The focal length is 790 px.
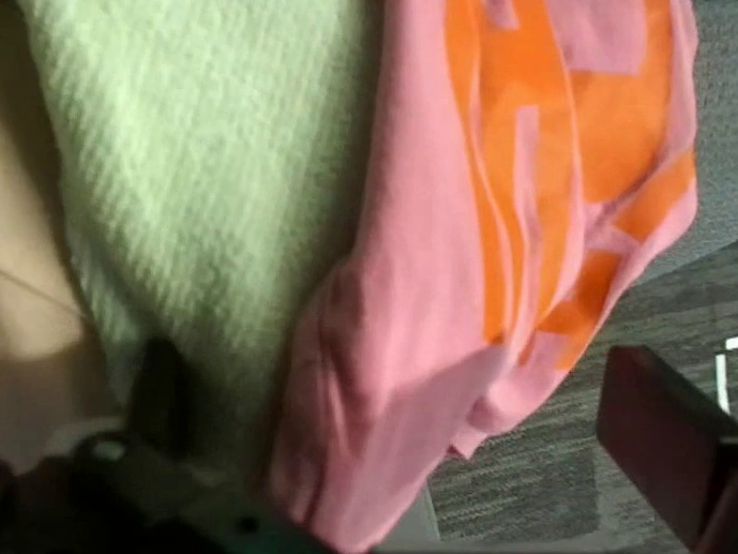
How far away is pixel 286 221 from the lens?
14.6 centimetres

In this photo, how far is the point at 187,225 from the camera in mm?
140

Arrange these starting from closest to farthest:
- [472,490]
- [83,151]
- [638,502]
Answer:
[83,151] < [472,490] < [638,502]

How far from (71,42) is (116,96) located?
12 mm

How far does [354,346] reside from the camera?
14.0 cm

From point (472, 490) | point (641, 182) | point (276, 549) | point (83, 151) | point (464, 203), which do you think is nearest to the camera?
point (276, 549)

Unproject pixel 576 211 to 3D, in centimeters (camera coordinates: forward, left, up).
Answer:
(19.4, -4.8, 1.5)

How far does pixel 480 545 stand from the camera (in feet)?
5.207

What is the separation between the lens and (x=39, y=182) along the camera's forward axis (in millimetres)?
143

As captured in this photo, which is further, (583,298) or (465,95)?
(583,298)

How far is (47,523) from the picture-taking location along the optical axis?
105 millimetres

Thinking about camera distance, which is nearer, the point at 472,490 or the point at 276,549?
the point at 276,549

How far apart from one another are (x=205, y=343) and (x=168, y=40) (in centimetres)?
5.6

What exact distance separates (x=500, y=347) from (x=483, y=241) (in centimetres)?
2.3

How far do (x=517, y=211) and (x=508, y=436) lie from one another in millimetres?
1475

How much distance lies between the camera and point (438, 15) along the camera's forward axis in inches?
6.21

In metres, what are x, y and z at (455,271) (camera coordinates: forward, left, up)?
(0.154, -0.016, 0.001)

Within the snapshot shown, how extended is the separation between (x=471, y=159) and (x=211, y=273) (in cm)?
5.7

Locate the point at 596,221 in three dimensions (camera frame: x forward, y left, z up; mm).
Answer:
(214, -58, 15)

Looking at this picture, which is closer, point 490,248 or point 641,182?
point 490,248

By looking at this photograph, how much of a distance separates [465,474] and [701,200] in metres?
1.351

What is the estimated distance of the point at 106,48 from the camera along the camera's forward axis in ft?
0.434

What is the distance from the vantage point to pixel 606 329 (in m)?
1.697
